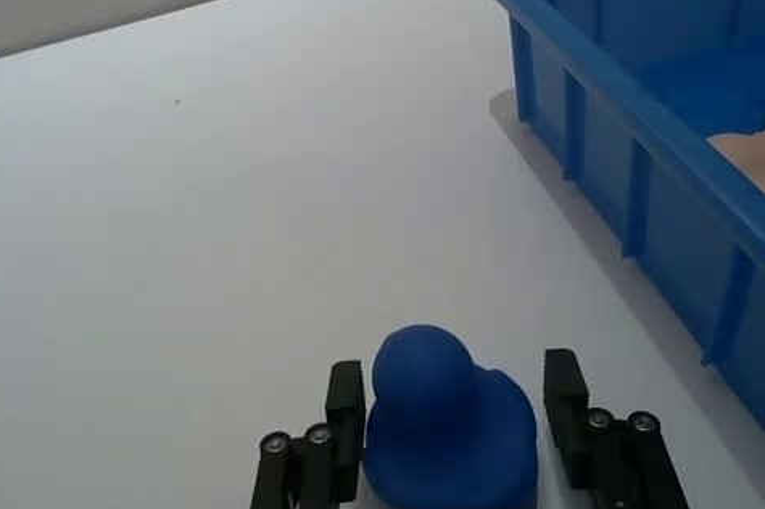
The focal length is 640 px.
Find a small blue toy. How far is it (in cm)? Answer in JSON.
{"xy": [450, 435], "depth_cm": 14.6}
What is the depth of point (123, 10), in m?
0.427
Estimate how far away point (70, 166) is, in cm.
28.8
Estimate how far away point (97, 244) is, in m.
0.254
